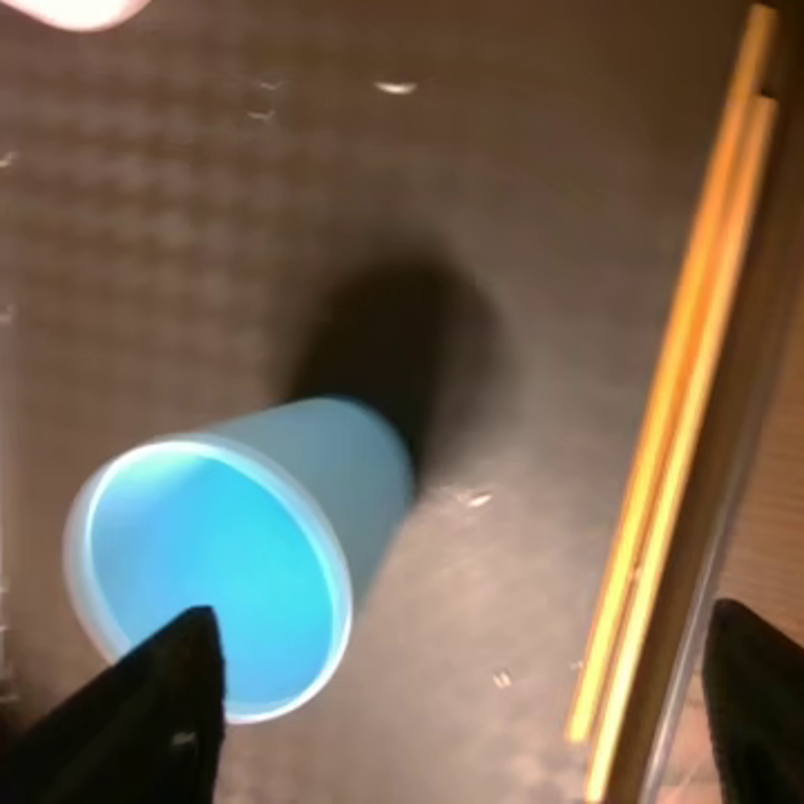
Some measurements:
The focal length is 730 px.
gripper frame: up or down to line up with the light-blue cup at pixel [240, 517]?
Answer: Down
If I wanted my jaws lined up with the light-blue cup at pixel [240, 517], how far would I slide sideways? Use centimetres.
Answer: 7.6cm to the left
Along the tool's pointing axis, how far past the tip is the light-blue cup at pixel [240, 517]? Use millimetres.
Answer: 128mm
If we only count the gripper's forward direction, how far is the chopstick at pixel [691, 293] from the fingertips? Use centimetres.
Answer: 14.1cm
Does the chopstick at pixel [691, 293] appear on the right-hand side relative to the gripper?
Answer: Yep
